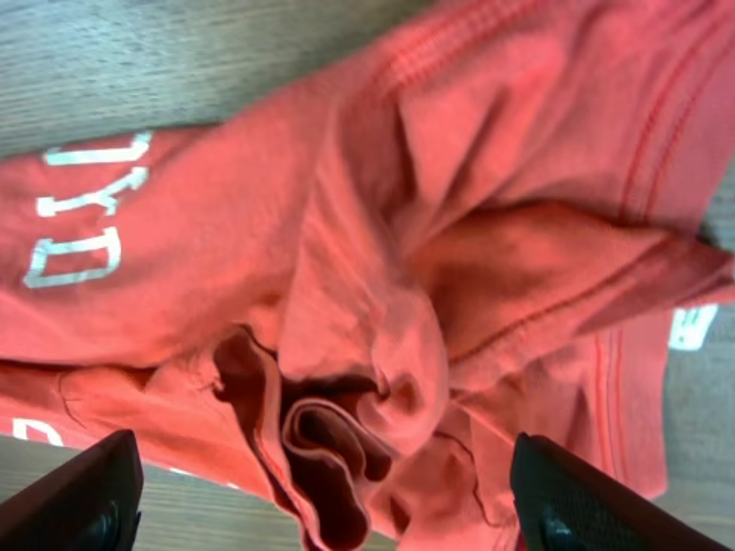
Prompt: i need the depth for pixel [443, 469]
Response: 19.9 cm.

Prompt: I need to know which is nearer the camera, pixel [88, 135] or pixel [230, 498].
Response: Pixel [88, 135].

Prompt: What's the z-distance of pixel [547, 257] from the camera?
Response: 15.1 cm.

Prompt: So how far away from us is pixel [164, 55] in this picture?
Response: 14.7 cm.

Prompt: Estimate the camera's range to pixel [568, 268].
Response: 15.0 cm.

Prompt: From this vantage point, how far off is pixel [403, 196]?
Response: 14.7 cm.

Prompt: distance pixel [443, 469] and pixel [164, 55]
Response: 17.9 cm.

